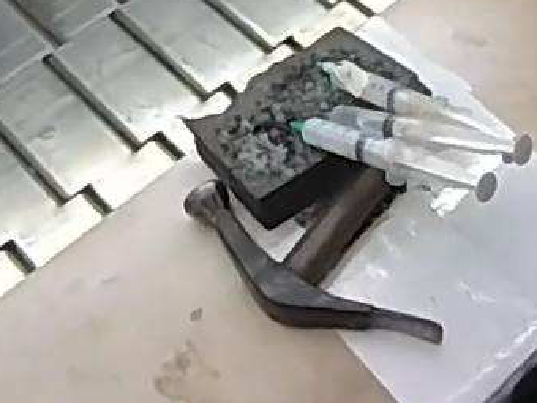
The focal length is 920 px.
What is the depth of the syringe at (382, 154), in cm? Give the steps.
Edges: (293, 122), (495, 193)
True size ~ 12.0 cm
Apparent size = sqrt((495 - 293)**2 + (193 - 122)**2) = 214 px
Depth = focal length * true size / apparent size = 920 * 12.0 / 214 = 51.6 cm
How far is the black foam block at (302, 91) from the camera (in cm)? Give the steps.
Edges: (225, 185), (410, 69)
True size ~ 13.8 cm
Apparent size = sqrt((410 - 225)**2 + (185 - 69)**2) = 218 px
Depth = focal length * true size / apparent size = 920 * 13.8 / 218 = 58.2 cm
